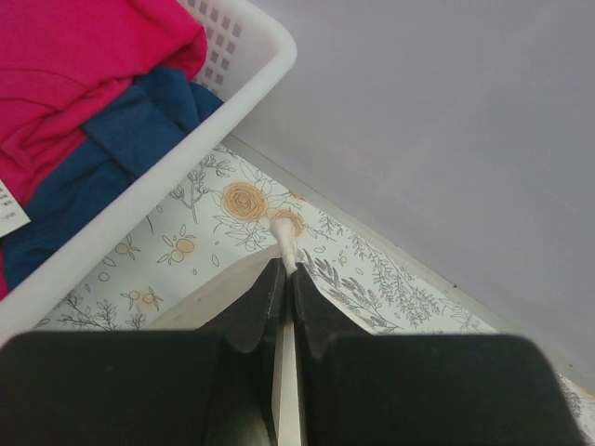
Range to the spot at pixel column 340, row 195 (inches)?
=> 13.9 in from the camera.
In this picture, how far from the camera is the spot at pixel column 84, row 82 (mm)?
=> 212 mm or so.
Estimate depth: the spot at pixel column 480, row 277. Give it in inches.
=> The depth is 13.5 in.
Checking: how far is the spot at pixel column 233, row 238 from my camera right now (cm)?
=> That's 28.4 cm.
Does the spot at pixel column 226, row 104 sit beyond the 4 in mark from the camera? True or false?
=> true
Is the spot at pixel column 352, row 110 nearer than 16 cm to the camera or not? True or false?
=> false
